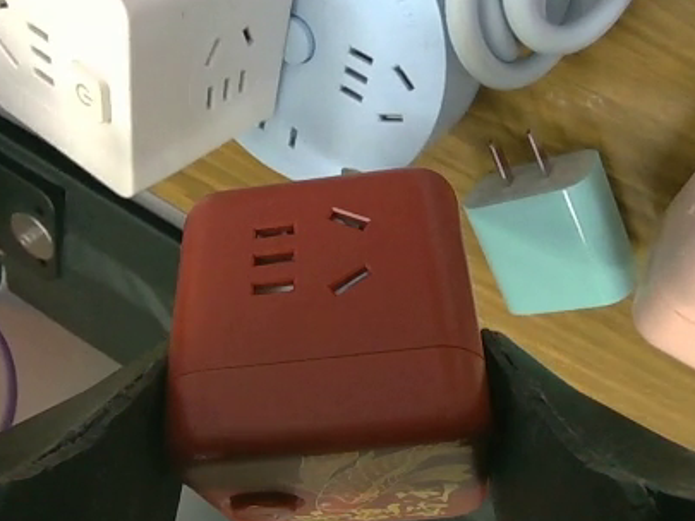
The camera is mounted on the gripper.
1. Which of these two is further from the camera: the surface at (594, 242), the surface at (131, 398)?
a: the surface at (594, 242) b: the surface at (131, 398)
a
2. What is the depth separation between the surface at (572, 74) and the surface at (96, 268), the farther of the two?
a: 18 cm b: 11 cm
a
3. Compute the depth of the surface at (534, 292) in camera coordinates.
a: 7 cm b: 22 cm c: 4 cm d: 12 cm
b
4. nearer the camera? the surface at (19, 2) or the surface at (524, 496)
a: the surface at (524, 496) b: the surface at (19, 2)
a
